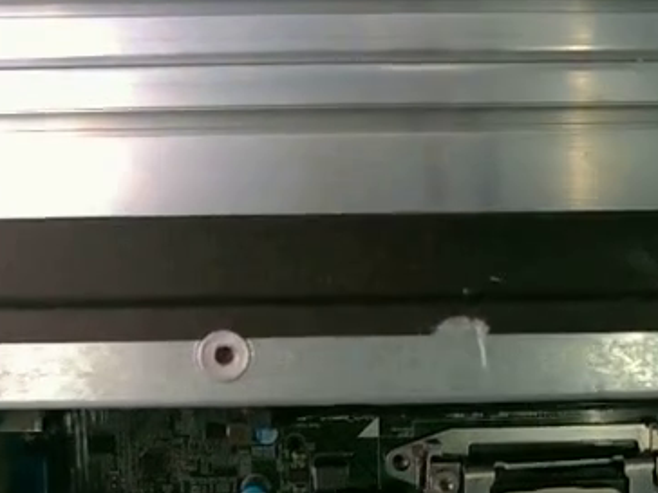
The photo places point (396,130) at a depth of 248 millimetres.
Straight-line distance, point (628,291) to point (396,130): 185 millimetres.
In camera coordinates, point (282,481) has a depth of 219 millimetres.
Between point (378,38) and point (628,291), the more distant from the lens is point (378,38).
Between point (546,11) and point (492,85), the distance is 31 millimetres.
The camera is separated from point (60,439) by 216 millimetres.
